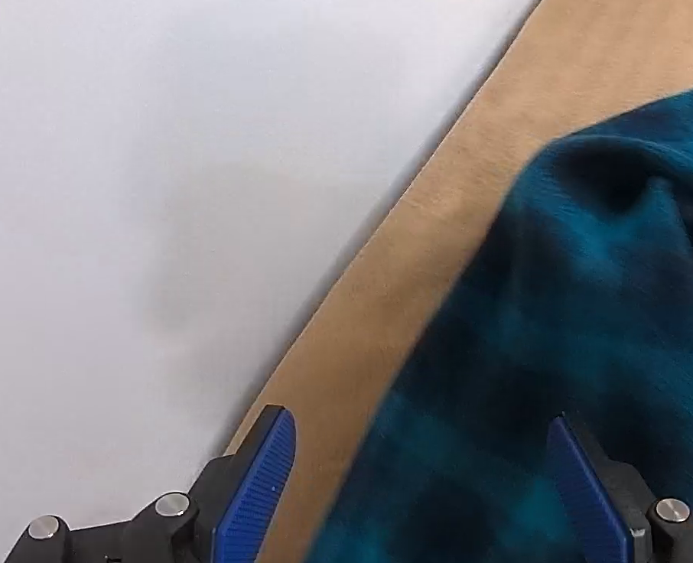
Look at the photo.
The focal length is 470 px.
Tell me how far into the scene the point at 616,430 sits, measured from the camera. Maybe 5.1 inches.
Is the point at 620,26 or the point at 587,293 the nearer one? The point at 587,293 is the nearer one.
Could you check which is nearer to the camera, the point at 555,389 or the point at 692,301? The point at 692,301 is closer to the camera.
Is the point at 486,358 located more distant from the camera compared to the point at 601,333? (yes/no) Yes.
